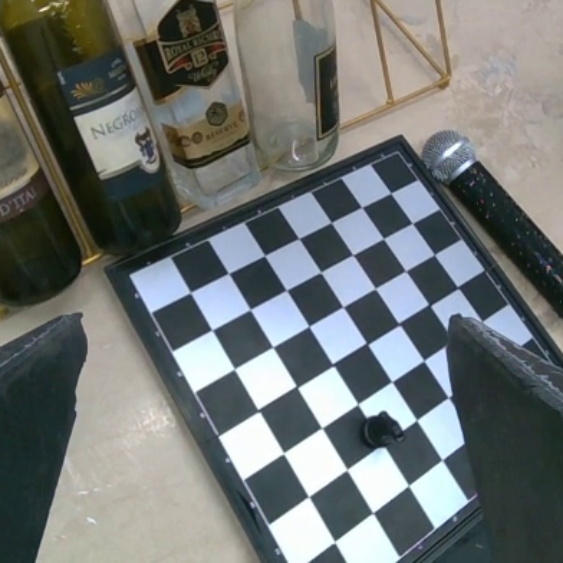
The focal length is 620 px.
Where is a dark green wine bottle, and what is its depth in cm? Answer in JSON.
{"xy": [49, 9], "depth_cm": 39.4}
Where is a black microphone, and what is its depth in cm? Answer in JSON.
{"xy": [447, 154], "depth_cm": 59.2}
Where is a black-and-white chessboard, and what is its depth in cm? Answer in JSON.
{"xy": [290, 305], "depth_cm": 51.1}
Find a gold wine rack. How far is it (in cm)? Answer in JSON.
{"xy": [362, 118], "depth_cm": 63.7}
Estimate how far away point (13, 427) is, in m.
0.108
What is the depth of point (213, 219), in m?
0.530
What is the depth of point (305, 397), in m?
0.480
